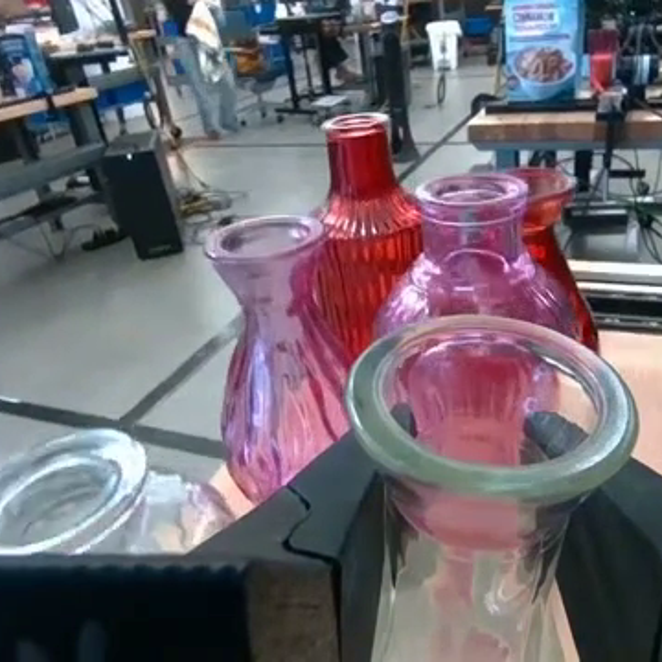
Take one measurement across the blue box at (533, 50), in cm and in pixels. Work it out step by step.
Physical size ≈ 19.9 cm
Edges: (506, 50), (580, 50)
Size in the image = 580 − 506 = 74 px
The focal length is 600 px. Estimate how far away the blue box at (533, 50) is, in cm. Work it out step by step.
Distance from the camera = focal length × physical size / size in the image = 600 × 19.9 / 74 = 161.4 cm
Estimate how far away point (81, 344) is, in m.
2.575
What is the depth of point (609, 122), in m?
1.424
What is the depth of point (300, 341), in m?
0.191
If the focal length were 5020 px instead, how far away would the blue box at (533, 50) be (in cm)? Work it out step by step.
Distance from the camera = focal length × physical size / size in the image = 5020 × 19.9 / 74 = 1350.0 cm
